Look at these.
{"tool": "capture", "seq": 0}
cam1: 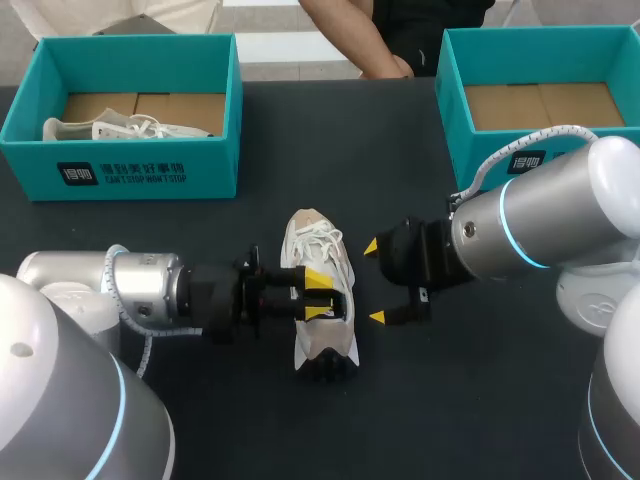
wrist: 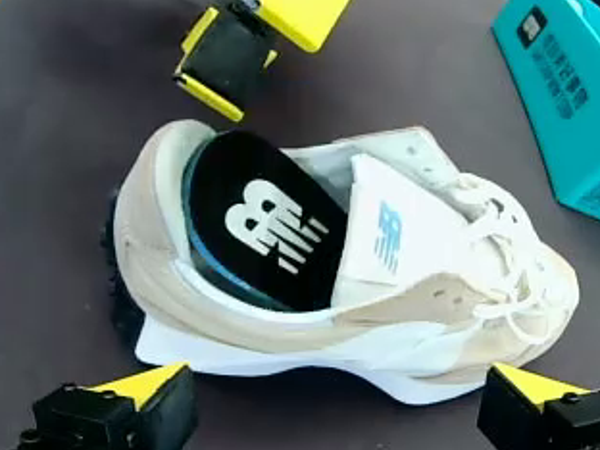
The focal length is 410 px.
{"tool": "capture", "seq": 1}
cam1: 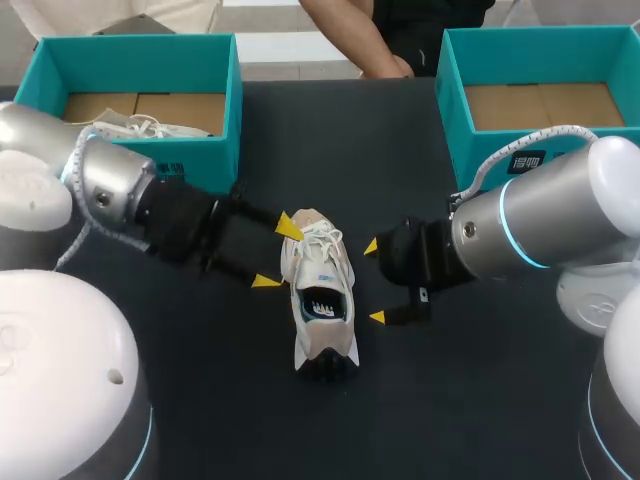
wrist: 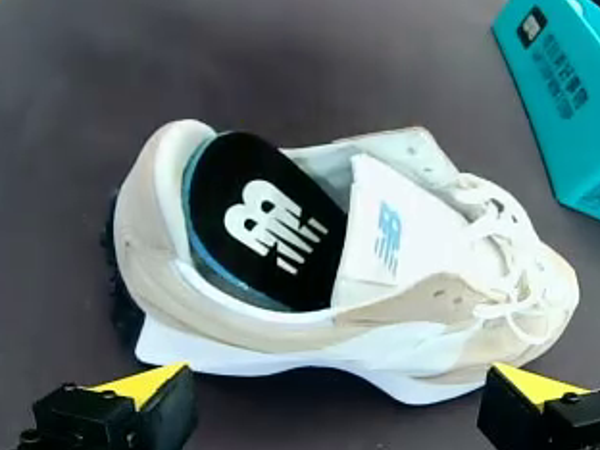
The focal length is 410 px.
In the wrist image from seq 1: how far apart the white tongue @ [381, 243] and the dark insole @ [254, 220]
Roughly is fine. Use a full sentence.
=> The actual distance between the white tongue @ [381, 243] and the dark insole @ [254, 220] is close to 2 in.
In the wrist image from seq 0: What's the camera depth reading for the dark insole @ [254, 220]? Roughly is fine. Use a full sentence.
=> The distance from the camera to the dark insole @ [254, 220] is 6 in.
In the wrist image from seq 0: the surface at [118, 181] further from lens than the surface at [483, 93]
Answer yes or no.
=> No.
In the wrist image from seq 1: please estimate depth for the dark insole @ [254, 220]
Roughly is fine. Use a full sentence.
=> The dark insole @ [254, 220] is at a depth of 6 in.
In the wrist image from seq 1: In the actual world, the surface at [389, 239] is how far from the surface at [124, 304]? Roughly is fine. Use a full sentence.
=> A straight line from the surface at [389, 239] to the surface at [124, 304] would be 6 in long.
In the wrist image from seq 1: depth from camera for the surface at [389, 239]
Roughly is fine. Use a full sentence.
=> Along the camera's viewing axis, the surface at [389, 239] is 6 in out.
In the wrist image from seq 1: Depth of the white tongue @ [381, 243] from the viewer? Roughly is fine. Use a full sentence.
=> Seen from the camera, the white tongue @ [381, 243] lies at a depth of 6 in.
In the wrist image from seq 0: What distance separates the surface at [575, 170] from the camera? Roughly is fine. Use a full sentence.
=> The depth of the surface at [575, 170] is 13 in.
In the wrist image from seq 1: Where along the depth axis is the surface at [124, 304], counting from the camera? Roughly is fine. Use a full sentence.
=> Relative to the camera, the surface at [124, 304] sits at a depth of 8 in.
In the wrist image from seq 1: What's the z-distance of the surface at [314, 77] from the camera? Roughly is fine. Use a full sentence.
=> The surface at [314, 77] lies at roughly 14 in from the camera.
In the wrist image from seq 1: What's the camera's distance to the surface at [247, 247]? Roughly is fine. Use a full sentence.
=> Measured from the camera, the surface at [247, 247] is 6 in away.
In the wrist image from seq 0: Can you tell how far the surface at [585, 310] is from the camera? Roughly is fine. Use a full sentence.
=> The range from the camera to the surface at [585, 310] is 12 in.
